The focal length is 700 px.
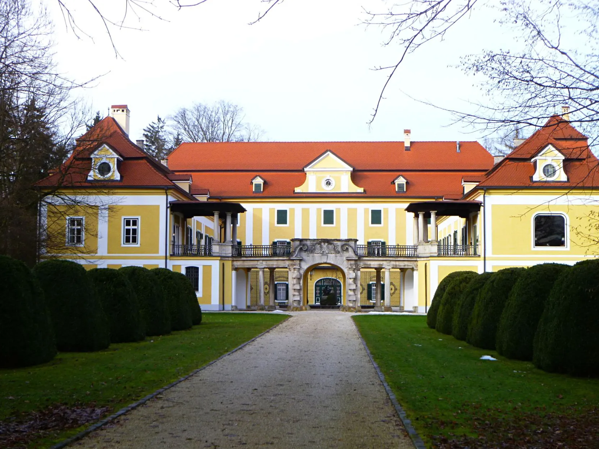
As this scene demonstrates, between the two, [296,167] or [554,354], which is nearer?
[554,354]

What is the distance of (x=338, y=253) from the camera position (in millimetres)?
40783

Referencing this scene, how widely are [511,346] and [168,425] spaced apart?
30.9 ft

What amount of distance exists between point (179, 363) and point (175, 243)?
2982cm

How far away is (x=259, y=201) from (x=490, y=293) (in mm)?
37020

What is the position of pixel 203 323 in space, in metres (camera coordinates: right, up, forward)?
(-3.89, -3.99, 28.30)

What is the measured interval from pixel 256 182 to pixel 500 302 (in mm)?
37663

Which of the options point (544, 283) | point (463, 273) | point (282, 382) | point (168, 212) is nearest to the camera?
point (282, 382)

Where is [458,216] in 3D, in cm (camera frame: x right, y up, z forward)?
(1045, 54, 4585)

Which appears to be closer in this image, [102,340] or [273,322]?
[102,340]

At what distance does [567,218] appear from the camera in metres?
40.0

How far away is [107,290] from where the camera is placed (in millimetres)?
18344

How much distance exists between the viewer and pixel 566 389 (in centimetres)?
1112

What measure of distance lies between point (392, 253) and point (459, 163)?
35.0 feet

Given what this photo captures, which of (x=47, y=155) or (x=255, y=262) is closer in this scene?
(x=47, y=155)

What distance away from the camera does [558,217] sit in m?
40.2

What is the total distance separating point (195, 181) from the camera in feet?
180

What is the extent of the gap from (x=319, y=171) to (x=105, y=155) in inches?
681

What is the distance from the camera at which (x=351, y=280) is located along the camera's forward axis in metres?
40.6

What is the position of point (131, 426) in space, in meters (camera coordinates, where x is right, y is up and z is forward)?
(-1.90, -2.29, 7.97)

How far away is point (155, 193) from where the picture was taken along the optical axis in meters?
41.6

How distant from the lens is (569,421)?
339 inches

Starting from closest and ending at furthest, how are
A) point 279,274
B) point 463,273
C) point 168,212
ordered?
point 463,273 → point 168,212 → point 279,274
